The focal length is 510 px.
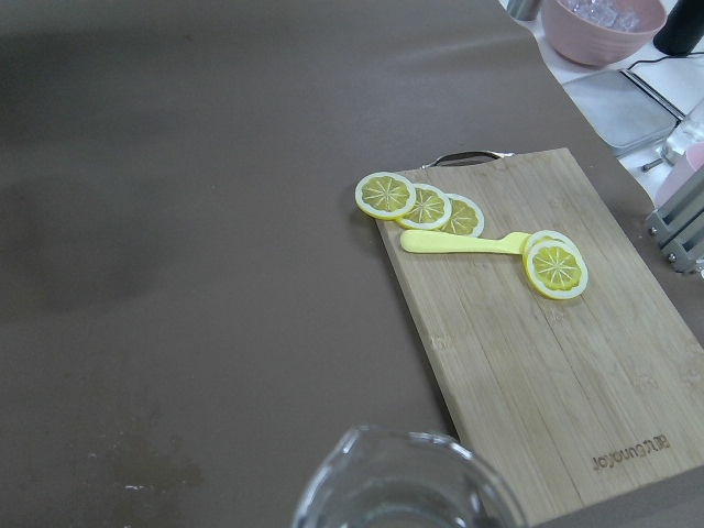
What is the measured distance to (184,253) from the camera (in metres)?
0.450

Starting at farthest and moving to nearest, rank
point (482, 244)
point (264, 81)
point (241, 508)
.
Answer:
point (264, 81), point (482, 244), point (241, 508)

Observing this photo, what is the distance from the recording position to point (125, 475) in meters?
0.349

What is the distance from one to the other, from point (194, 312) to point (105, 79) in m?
0.312

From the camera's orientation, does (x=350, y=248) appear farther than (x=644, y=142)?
No

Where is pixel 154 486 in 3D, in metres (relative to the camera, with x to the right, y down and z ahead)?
(-0.136, 0.154, 0.348)

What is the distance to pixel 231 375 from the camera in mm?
397

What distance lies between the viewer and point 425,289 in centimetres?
44.1

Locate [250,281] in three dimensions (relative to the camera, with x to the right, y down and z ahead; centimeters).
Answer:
(-9.0, 1.6, 44.4)

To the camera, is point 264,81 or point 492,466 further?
point 264,81

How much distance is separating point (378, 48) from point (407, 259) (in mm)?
332

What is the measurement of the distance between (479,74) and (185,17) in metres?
0.376

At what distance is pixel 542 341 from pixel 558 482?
111 millimetres

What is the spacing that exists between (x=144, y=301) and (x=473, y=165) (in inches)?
13.56

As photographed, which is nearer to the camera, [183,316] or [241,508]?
[241,508]

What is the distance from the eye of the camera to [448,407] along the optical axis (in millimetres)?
397

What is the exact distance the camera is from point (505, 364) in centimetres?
41.2

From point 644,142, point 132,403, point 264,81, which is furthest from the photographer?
point 644,142

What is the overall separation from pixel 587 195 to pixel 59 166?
0.526 meters

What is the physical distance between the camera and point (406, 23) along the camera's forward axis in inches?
27.05

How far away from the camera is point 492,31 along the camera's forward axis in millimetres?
701

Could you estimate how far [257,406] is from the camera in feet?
1.268

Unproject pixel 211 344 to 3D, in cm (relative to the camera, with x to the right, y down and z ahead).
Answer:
(-11.4, 6.6, 40.8)
